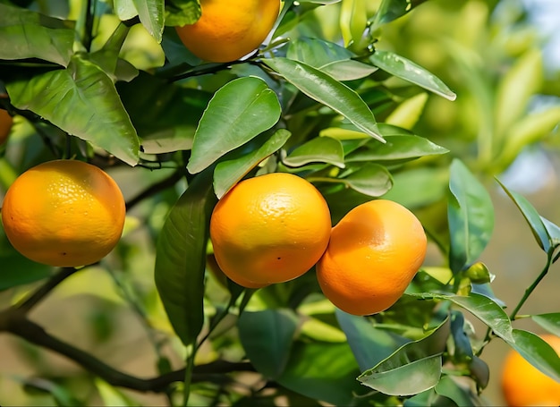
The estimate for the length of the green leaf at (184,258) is 89 mm.
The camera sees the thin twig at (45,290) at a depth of 683 mm.
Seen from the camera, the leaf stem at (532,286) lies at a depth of 595 mm.
